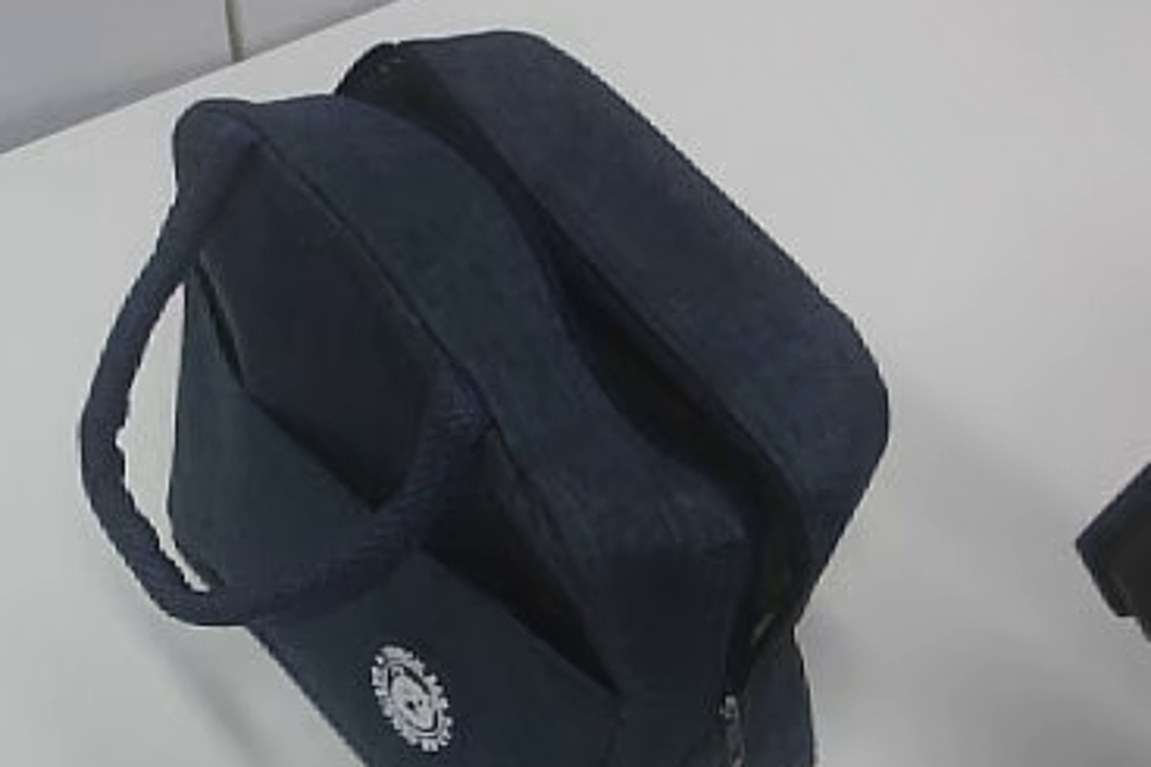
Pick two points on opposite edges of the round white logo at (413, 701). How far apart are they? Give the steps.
Physical size ≈ 3.4 cm
Edges: (386, 646), (438, 750)
Apparent size = sqrt((438 - 386)^2 + (750 - 646)^2) = 116 px
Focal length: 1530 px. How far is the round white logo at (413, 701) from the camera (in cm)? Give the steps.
Depth = focal length * physical size / apparent size = 1530 * 3.4 / 116 = 44.8 cm
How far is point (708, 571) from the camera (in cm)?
37.0
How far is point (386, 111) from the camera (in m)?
0.443
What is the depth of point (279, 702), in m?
0.526
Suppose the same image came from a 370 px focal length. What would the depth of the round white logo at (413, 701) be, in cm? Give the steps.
Depth = focal length * physical size / apparent size = 370 * 3.4 / 116 = 10.8 cm
